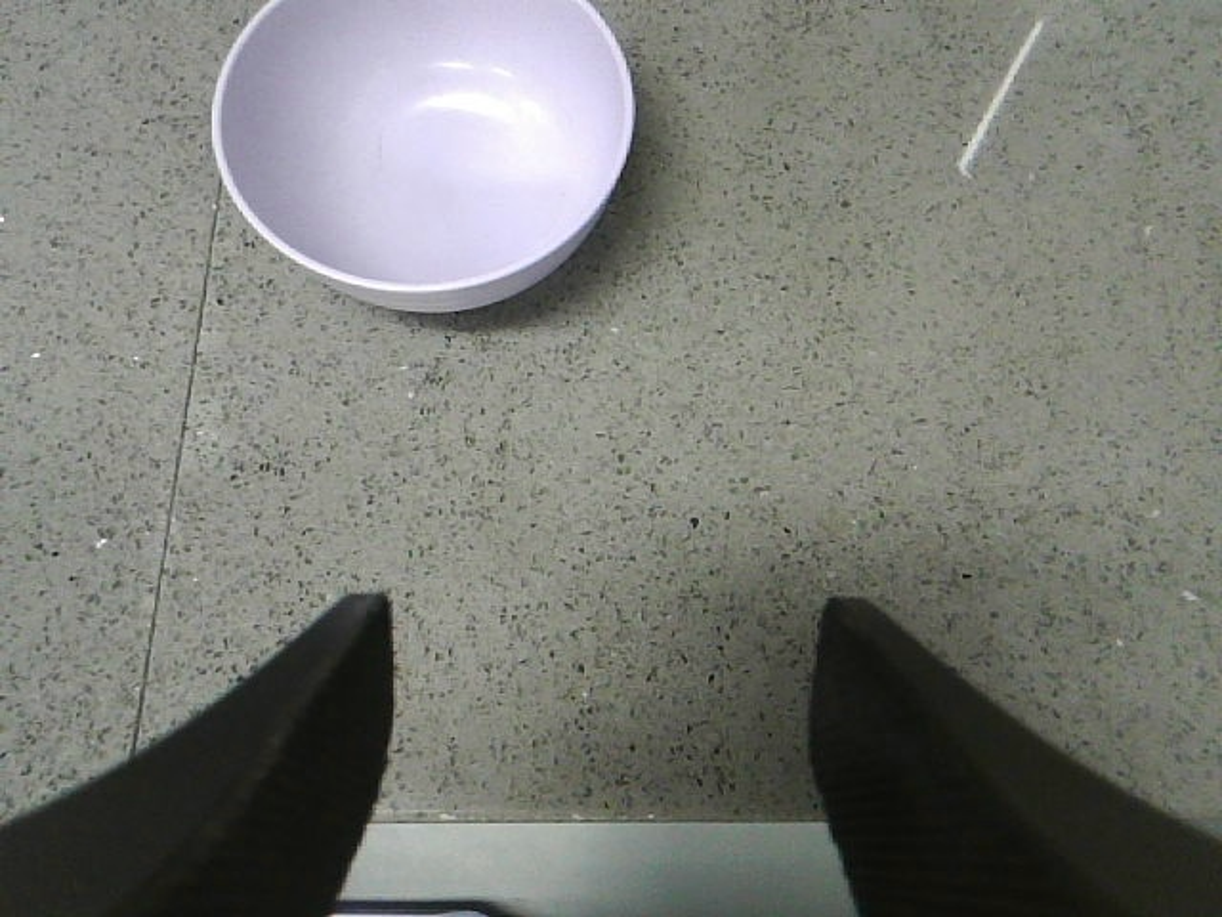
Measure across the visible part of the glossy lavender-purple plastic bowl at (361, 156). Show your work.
True span ≈ 12.7 cm
Opposite edges: (214, 156), (627, 156)
Span in pixels = 627 − 214 = 413 px
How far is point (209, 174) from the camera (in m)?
0.357
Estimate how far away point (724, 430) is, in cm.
32.9
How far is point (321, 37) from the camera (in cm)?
32.8
